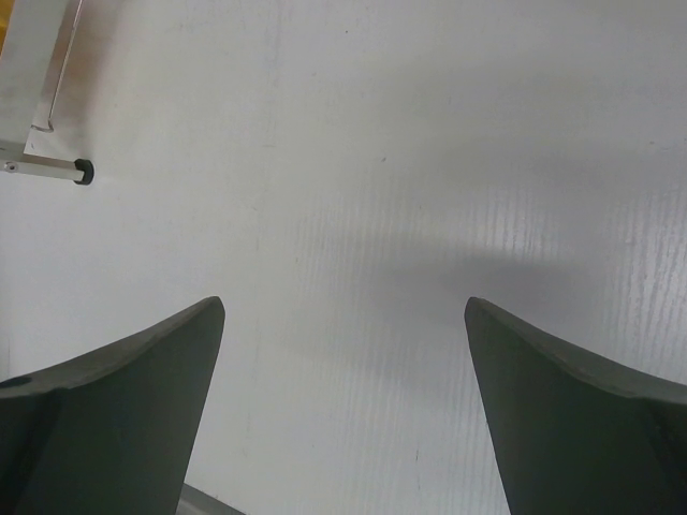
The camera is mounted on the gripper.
- Ranking the spot at (422, 218) and the spot at (638, 248) by distance from the camera, which comes out farther?
- The spot at (422, 218).
- How far from the camera would you say the spot at (25, 284) is?
- 440 millimetres.
- Depth estimate for the spot at (103, 298), please.
- 377 millimetres.
